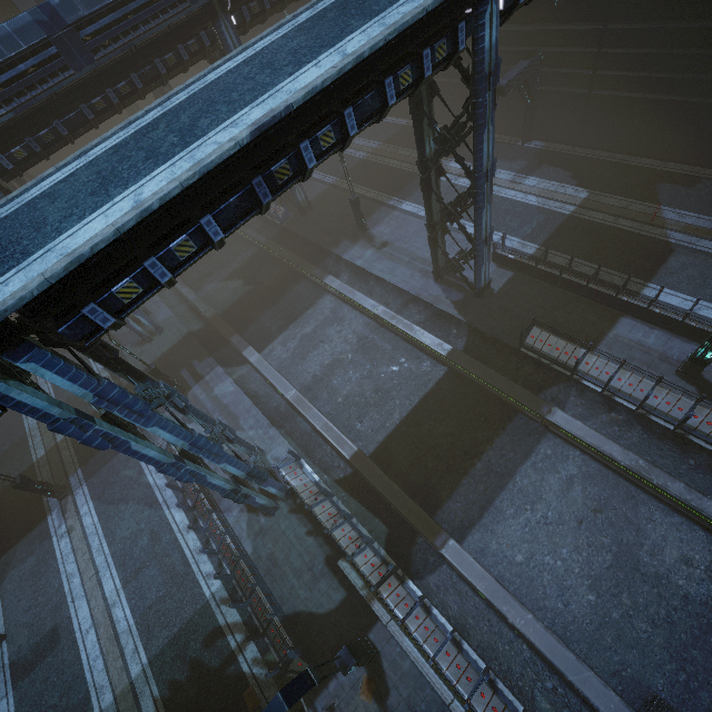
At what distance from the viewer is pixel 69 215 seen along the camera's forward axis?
648cm

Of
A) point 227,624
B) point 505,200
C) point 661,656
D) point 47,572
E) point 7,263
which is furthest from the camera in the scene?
point 505,200

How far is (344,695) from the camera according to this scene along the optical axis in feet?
36.5

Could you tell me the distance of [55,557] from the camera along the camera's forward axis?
653 inches

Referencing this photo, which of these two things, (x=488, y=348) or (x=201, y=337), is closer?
(x=488, y=348)

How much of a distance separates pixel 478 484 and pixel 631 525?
16.6 ft

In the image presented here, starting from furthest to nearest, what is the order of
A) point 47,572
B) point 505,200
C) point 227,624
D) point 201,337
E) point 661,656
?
point 201,337 → point 505,200 → point 47,572 → point 227,624 → point 661,656

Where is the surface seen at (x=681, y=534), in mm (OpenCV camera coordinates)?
(10819, 5936, 11836)

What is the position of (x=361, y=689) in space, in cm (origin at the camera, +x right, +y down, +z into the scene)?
(16, 1038, 1109)

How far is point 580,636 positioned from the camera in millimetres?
11180

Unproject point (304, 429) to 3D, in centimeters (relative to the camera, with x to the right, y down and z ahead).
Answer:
(-257, 368, 1769)

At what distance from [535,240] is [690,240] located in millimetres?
6438

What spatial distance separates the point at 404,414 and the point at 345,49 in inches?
528

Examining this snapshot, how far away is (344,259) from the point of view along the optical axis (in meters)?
22.7

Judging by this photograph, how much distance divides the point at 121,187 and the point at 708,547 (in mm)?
18852

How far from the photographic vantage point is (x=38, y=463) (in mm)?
20172

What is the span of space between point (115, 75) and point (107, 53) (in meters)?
0.73

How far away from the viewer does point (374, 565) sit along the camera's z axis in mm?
12383

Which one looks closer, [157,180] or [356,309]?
[157,180]

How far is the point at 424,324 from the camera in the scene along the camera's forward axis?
1911 cm

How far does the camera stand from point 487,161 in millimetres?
12602

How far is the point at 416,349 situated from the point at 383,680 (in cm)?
1307
